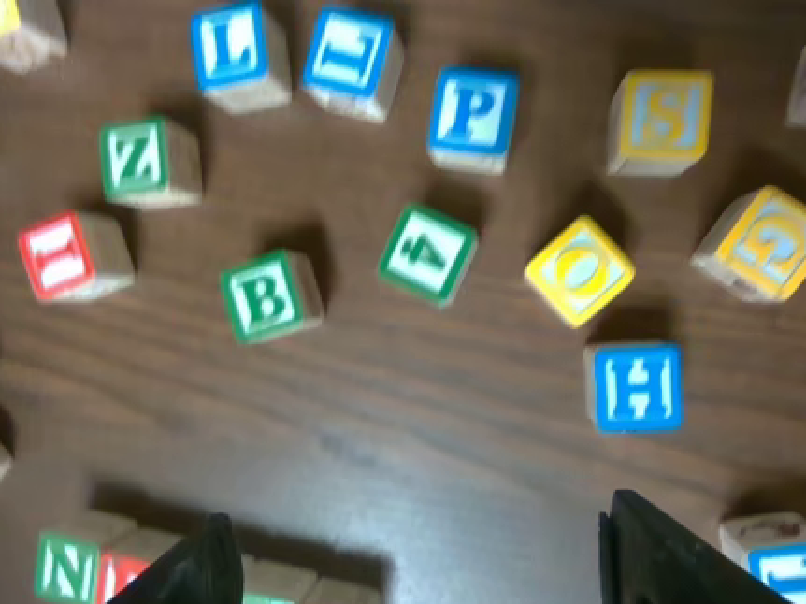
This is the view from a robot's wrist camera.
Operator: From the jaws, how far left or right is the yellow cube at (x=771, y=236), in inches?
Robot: The horizontal offset in the image from the tool tip to the yellow cube at (x=771, y=236) is 5.0 in right.
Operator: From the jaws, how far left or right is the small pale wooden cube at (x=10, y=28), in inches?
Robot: The horizontal offset in the image from the tool tip to the small pale wooden cube at (x=10, y=28) is 6.7 in left.
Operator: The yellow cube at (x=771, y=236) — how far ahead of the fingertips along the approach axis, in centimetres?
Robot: The approach depth from the fingertips to the yellow cube at (x=771, y=236) is about 13.6 cm.
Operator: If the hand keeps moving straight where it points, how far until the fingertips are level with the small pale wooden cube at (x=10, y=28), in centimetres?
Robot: Looking down the gripper's axis, the fingertips are behind the small pale wooden cube at (x=10, y=28) by 21.4 cm.
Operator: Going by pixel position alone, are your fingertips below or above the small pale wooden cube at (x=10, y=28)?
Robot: The fingertips appear below the small pale wooden cube at (x=10, y=28) in the frame.
